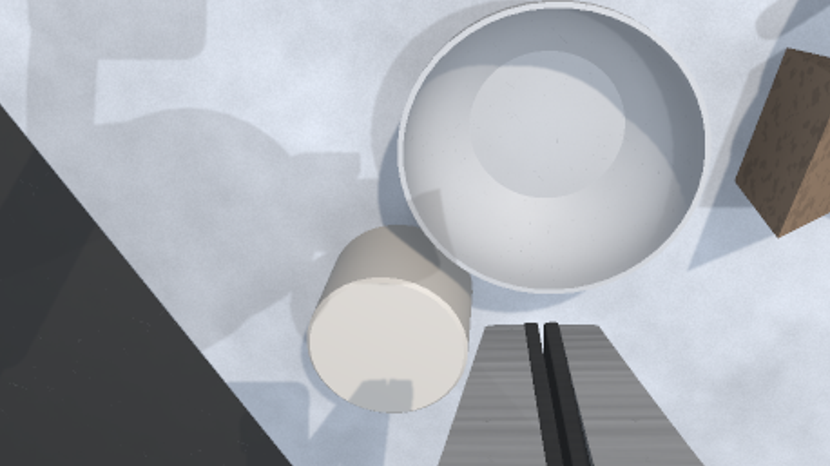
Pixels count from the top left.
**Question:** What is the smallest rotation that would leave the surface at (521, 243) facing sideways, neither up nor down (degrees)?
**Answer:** 36°

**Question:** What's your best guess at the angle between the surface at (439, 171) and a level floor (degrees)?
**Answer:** 50°

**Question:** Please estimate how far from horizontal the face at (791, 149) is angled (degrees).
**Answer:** 90°

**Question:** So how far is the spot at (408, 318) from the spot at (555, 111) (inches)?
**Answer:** 3 in

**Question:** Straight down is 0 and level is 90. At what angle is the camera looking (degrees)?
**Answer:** 28°

